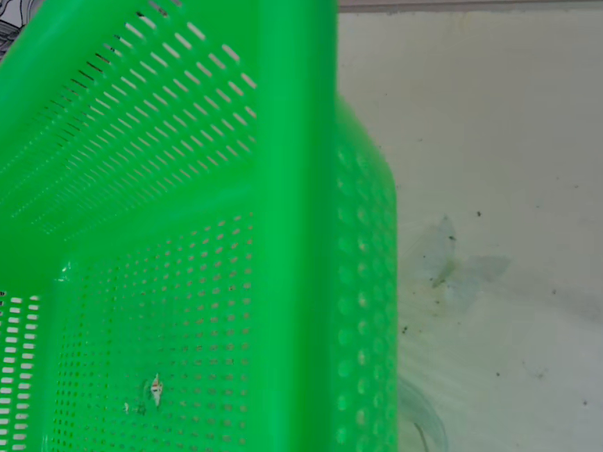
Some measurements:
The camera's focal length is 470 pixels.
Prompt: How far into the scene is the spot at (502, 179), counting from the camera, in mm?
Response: It's about 233 mm away.

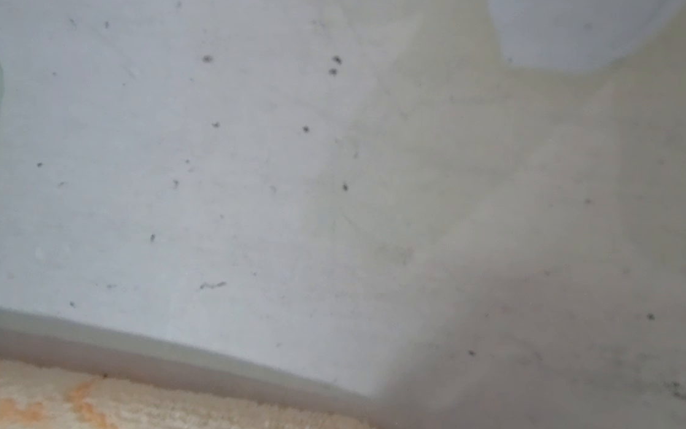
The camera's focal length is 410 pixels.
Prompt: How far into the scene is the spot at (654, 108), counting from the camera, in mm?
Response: It's about 74 mm away.

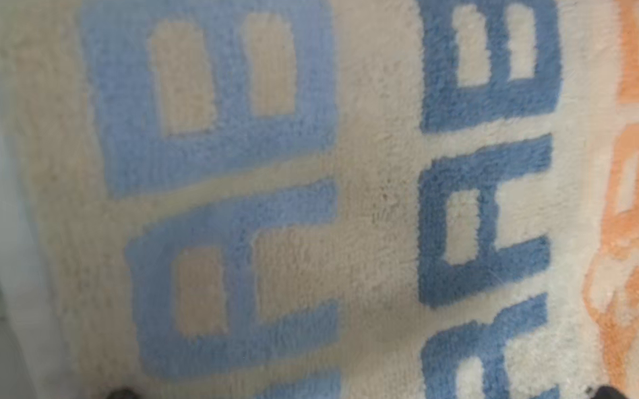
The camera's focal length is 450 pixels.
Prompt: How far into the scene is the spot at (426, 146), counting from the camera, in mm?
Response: It's about 100 mm away.

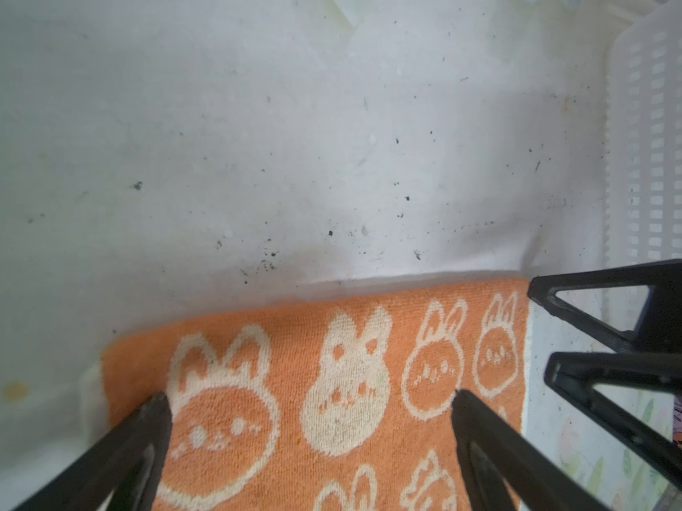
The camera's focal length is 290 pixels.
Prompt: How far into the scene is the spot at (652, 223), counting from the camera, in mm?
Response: It's about 260 mm away.

